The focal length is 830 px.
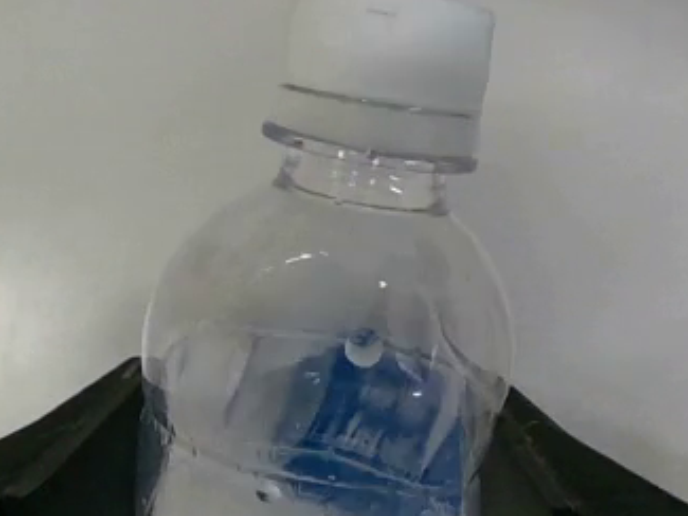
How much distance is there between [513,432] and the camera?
0.358 feet

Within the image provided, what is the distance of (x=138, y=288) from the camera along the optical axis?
0.312m

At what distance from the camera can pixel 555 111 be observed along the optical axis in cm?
36.2

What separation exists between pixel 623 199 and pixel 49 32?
24.6cm

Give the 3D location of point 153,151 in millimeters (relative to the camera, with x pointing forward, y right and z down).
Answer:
(317, -72, -40)

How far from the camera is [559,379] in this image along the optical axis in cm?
35.5

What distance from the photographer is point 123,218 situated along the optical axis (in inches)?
12.30

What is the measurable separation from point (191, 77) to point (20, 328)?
0.374 ft

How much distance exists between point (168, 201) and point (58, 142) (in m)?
0.045

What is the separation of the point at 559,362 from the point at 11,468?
0.292 meters

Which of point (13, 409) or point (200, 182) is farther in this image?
point (200, 182)

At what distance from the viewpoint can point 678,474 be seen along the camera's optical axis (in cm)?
36.7

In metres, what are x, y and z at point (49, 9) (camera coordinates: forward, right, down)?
(0.311, -0.109, -0.092)

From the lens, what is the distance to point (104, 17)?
0.316m

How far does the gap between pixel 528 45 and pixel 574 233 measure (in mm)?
83

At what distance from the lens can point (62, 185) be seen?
308 mm

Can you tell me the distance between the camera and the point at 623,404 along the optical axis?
0.362 meters

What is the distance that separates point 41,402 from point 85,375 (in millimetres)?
18

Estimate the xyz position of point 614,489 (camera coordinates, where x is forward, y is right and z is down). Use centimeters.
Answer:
(9.0, 3.0, 2.5)
